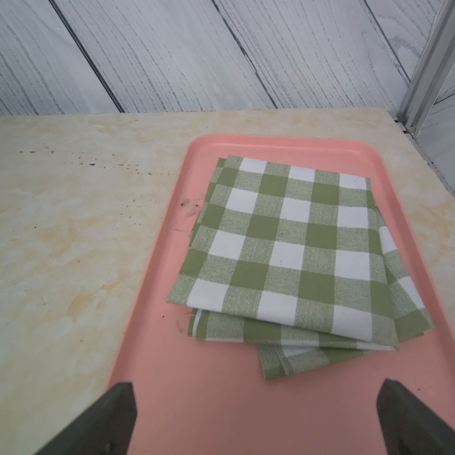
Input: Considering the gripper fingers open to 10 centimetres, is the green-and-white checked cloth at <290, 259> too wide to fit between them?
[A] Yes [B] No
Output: [A] Yes
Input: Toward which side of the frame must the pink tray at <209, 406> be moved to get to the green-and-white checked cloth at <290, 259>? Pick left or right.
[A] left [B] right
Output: [B] right
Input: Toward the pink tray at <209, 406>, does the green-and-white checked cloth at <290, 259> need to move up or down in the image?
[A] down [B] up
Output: [A] down
